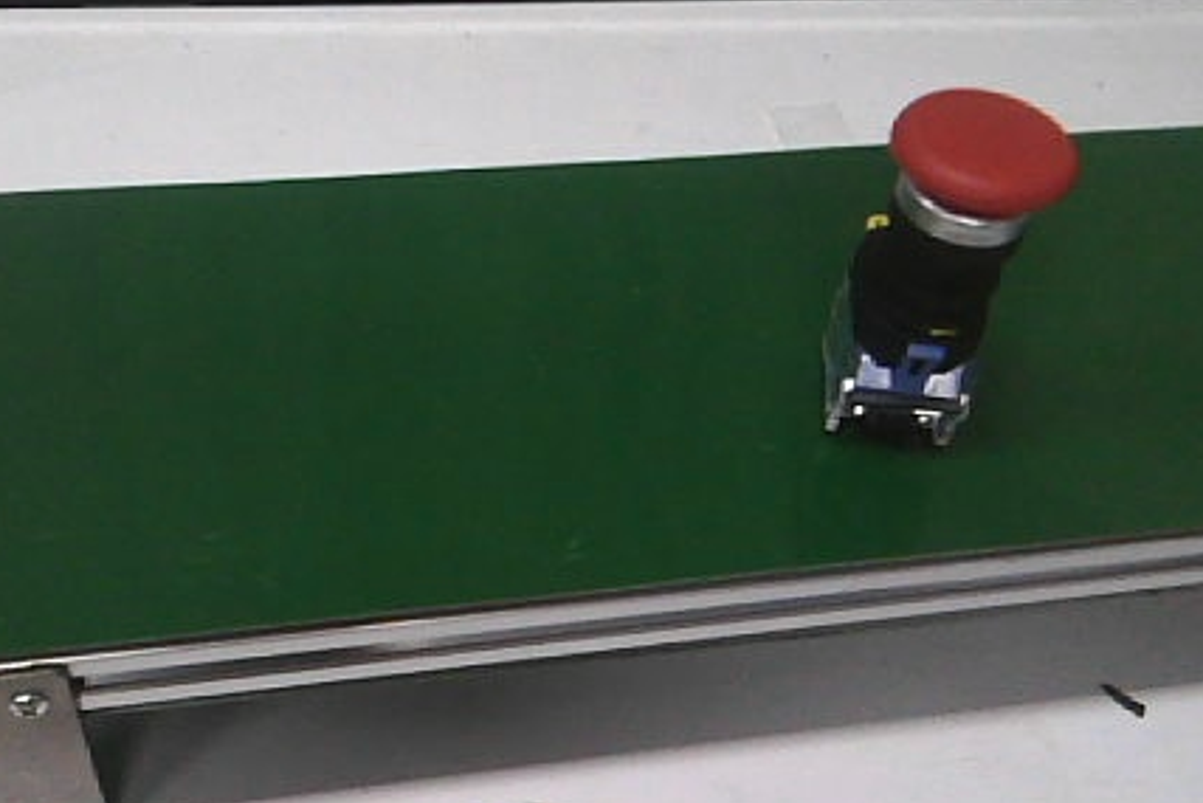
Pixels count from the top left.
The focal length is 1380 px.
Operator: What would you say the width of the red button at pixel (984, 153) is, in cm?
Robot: 3.7 cm
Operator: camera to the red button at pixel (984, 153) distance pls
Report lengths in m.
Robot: 0.287 m
